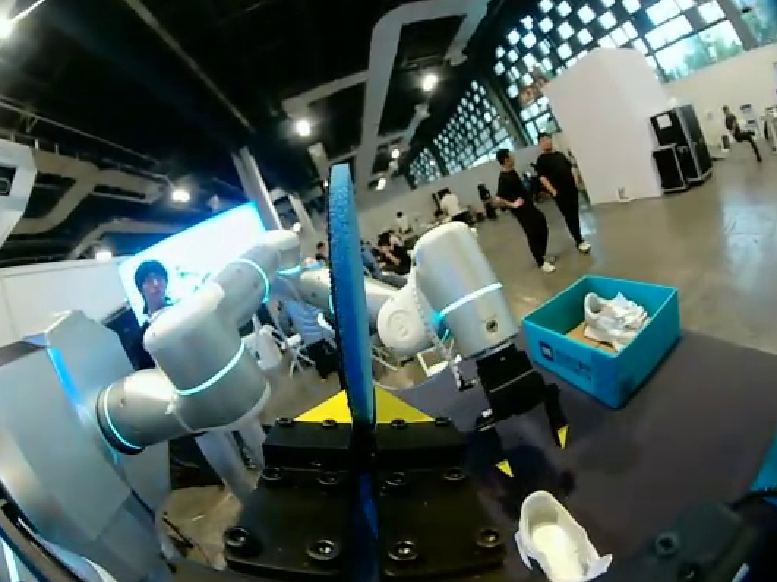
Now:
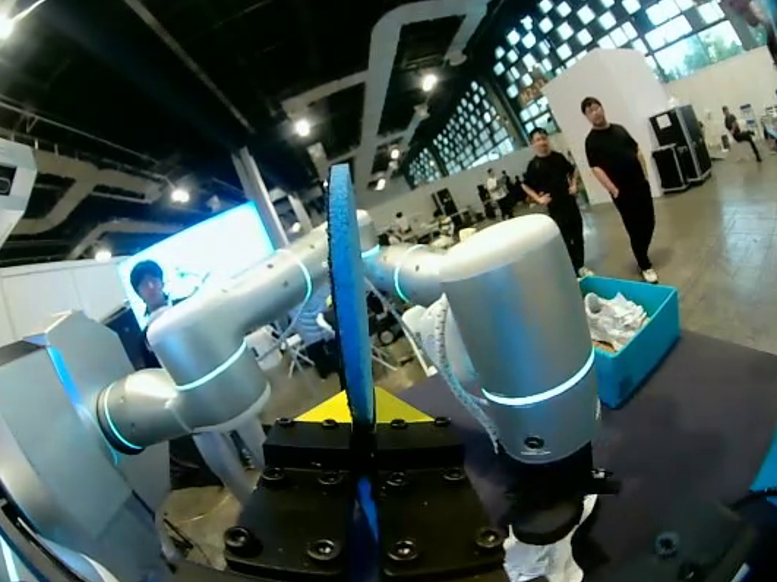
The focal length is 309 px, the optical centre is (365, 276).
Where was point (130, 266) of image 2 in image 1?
[132, 266]
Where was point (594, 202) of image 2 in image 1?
[595, 202]
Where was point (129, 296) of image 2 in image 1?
[129, 296]
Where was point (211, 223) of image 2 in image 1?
[212, 222]
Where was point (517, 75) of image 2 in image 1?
[517, 74]
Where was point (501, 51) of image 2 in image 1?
[501, 51]
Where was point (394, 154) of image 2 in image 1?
[394, 153]
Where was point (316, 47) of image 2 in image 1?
[317, 47]
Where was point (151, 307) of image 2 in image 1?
[153, 307]
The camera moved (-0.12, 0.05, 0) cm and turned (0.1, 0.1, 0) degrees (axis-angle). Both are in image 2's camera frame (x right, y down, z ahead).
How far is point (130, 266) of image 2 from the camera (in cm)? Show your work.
Same point in image 1: (132, 266)
Lens distortion: too large to triangulate
Depth ≈ 152.1 cm
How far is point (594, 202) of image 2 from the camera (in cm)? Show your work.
Same point in image 1: (595, 202)
Lens distortion: too large to triangulate
Depth ≈ 482.5 cm
